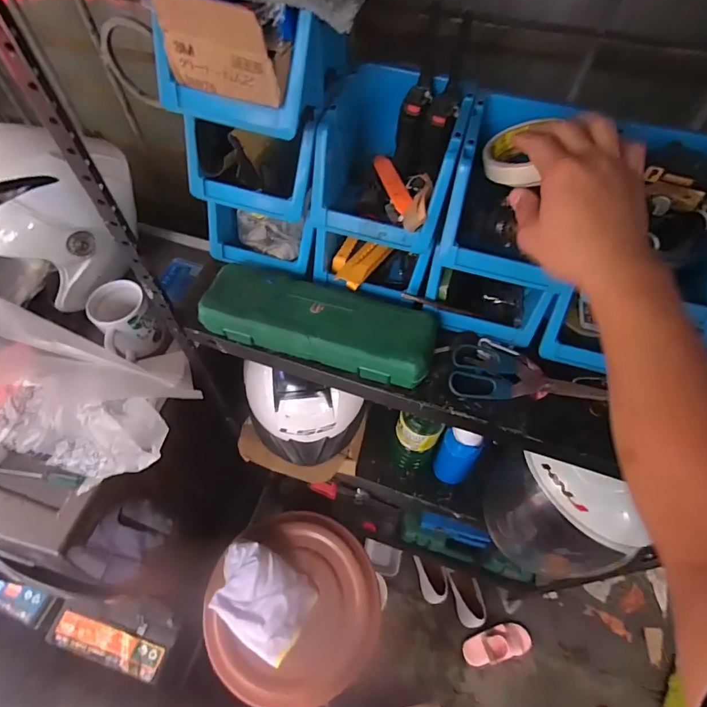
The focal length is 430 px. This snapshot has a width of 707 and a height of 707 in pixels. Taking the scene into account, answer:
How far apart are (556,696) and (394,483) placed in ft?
2.953

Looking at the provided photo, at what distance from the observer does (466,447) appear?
713 millimetres

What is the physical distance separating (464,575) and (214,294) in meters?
1.158

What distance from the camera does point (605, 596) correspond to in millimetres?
1275

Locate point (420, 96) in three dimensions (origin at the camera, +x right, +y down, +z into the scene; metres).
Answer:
(0.074, -0.284, 0.480)

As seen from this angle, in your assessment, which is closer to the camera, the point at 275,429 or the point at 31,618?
the point at 275,429

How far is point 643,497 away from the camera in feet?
1.091

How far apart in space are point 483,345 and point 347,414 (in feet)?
0.966

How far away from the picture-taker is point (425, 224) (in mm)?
460

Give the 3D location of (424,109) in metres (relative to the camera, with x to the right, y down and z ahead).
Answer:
(0.078, -0.268, 0.476)

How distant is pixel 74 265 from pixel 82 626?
0.901 m

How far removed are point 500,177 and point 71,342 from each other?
0.576 meters

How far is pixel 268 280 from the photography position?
0.542m

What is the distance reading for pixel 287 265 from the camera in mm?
580

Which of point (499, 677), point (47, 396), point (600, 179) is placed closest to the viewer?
point (600, 179)

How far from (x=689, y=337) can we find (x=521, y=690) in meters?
1.310

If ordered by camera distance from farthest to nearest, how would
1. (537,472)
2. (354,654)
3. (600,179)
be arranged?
(354,654) > (537,472) > (600,179)

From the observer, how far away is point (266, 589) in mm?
895

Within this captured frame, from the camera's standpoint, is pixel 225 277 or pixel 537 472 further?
pixel 537 472

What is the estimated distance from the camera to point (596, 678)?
1.249 m

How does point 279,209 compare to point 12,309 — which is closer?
point 279,209

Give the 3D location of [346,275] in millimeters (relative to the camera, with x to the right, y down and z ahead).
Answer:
(-10, -101, 562)

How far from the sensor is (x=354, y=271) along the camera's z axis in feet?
1.851
